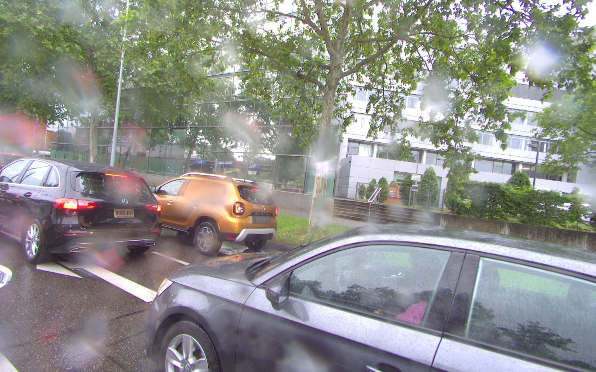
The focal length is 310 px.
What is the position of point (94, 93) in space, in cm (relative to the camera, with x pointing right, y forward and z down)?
(-1086, 1623, -517)

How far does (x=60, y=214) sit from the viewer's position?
4.20m

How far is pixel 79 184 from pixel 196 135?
3872cm

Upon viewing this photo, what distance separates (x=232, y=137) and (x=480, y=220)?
2377 cm

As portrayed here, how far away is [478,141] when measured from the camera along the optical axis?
831 centimetres

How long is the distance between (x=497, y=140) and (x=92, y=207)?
951cm

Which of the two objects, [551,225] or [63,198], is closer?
[63,198]

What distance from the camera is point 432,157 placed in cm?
4691

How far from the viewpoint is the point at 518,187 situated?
17115mm

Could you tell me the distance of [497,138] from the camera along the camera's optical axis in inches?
330

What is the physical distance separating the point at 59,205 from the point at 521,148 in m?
56.3

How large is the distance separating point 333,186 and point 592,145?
19984mm

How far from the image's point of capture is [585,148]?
23.0 meters

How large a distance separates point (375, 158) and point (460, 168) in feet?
120

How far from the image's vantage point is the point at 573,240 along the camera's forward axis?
13.4m

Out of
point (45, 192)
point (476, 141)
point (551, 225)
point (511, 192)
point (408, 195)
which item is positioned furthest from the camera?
point (408, 195)

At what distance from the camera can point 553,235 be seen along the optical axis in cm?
1374

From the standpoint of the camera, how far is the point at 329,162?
986cm

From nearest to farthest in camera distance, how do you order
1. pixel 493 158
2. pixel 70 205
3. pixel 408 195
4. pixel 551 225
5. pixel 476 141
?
1. pixel 70 205
2. pixel 476 141
3. pixel 551 225
4. pixel 408 195
5. pixel 493 158

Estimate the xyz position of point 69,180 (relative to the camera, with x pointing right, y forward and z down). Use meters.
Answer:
(-3.37, 4.49, -0.20)

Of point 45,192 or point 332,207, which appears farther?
point 332,207

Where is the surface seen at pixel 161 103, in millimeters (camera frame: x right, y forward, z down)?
(-7716, 17140, -4921)
